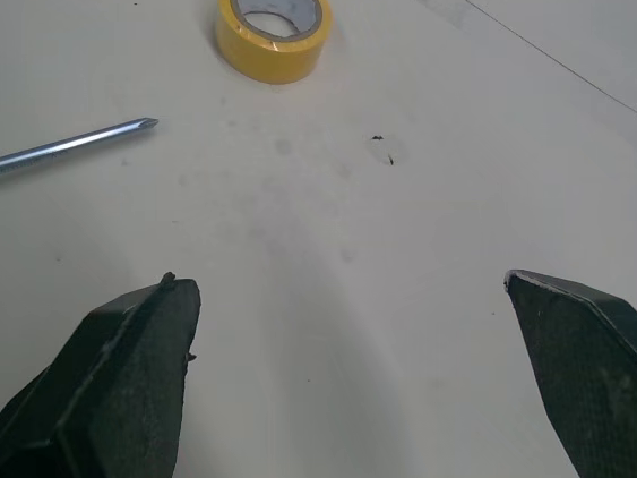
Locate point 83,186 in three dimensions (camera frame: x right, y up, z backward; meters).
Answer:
(-0.071, 0.016, -0.134)

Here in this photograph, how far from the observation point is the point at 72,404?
0.06 m

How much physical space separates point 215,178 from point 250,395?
71mm

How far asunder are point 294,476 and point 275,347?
0.115 ft

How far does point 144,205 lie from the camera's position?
0.453ft

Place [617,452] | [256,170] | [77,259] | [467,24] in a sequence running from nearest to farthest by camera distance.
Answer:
[617,452] → [77,259] → [256,170] → [467,24]

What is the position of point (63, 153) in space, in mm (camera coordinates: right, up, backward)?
(-78, 26, -135)

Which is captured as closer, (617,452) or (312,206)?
(617,452)

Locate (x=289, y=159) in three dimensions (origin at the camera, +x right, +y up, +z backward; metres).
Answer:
(-0.011, 0.029, -0.162)

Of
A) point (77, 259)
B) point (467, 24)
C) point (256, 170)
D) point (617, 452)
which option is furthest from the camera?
point (467, 24)

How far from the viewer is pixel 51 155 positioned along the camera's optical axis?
0.439ft

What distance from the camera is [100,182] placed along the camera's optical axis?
0.446 ft

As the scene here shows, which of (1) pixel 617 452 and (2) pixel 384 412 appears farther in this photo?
(2) pixel 384 412

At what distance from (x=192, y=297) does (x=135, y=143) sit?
7.3 cm

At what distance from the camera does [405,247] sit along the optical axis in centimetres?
16.1

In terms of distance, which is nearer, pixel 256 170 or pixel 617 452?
pixel 617 452

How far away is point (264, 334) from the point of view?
13.4 centimetres

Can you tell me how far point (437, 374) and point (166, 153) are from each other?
114 millimetres

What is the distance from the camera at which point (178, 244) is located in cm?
13.7

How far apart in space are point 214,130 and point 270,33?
59mm

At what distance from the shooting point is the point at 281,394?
12.7 cm

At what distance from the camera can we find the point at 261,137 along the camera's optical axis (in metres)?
0.16

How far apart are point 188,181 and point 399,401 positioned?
97mm
